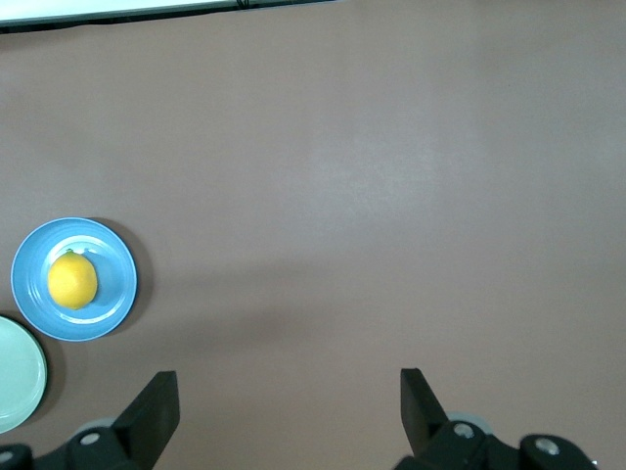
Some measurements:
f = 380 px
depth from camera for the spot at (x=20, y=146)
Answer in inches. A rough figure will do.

About 24 inches.

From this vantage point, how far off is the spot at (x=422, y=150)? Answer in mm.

About 608 millimetres.

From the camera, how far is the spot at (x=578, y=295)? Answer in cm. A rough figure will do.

About 62 centimetres.

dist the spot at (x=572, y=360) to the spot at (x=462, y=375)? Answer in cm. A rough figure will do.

About 19 centimetres.

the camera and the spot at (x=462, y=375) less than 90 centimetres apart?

Yes.

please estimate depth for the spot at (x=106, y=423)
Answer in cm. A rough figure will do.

About 63 centimetres.

